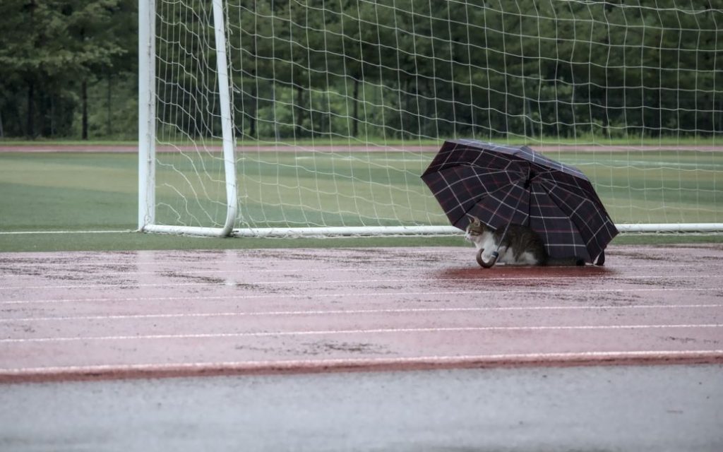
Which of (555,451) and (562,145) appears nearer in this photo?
(555,451)

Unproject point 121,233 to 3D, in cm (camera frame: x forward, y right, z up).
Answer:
(2478, -253, -8)

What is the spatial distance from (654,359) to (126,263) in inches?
332

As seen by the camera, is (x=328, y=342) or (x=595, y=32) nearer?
(x=328, y=342)

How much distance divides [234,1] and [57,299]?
55.8 meters

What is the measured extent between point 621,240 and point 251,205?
31.9 feet

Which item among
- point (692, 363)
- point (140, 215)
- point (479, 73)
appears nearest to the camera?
point (692, 363)

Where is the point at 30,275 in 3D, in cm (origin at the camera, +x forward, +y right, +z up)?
(1778, -250, -37)

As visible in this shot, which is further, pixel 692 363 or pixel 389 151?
pixel 389 151

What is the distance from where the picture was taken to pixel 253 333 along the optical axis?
511 inches

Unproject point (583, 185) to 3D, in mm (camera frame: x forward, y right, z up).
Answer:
(17453, 1645, 301)

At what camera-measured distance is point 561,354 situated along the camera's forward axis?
38.7ft

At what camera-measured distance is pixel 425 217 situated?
30.3m

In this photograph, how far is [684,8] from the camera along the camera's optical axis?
59.0 metres

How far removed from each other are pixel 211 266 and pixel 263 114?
58955 mm

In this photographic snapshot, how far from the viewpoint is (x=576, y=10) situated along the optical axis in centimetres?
7194

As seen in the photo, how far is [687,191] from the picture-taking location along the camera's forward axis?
39937mm

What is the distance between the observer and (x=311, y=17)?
68.9m

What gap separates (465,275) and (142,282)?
2645 millimetres

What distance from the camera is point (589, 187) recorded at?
1750 cm

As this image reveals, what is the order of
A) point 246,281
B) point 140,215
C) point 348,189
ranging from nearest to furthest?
point 246,281 → point 140,215 → point 348,189

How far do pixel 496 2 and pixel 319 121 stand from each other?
1481 centimetres

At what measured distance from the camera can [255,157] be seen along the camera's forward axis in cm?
6159
